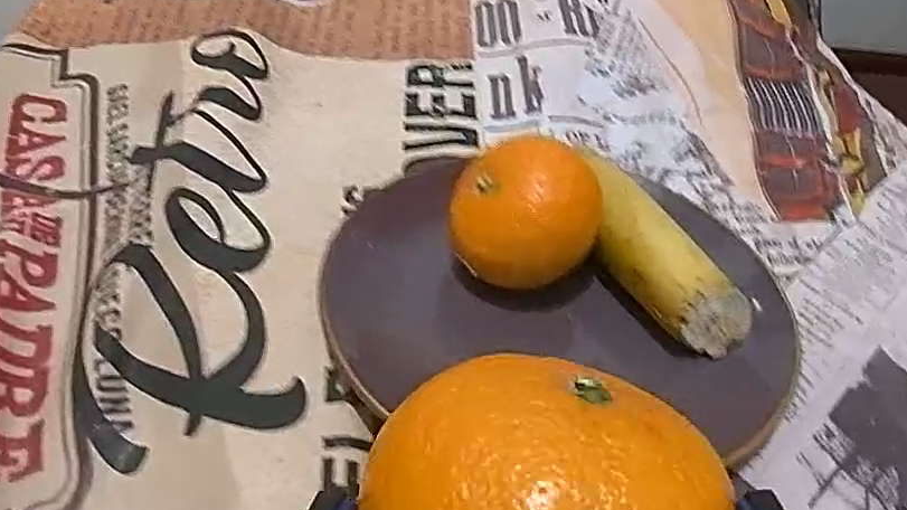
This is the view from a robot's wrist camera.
(1) Quick check: is the small orange seen at (526, 207) more than 3 inches wide?
Solution: No.
(2) Relative to the photo, should the dark round plate seen at (402, 308) be pushed down or up so it arrives at the small orange seen at (526, 207)?
Solution: Up.
